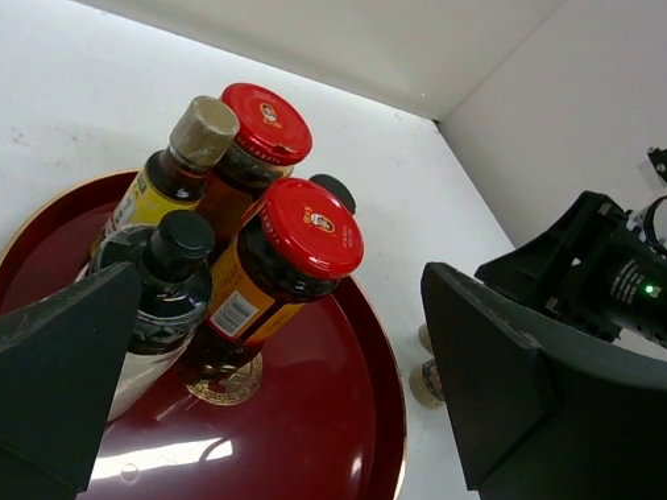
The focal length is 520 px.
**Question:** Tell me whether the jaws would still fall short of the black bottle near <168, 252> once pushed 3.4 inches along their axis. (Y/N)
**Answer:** N

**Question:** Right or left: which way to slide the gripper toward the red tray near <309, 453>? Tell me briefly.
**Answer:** right

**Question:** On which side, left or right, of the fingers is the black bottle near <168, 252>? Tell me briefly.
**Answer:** From what I can see, left.

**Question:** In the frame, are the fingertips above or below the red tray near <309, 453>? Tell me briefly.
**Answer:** The fingertips appear above the red tray near <309, 453> in the frame.

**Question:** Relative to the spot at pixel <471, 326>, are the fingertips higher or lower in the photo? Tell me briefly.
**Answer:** In the photo, the fingertips appear higher than the spot at pixel <471, 326>.

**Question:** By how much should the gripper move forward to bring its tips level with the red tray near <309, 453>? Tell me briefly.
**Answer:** Estimated 0.6 inches.

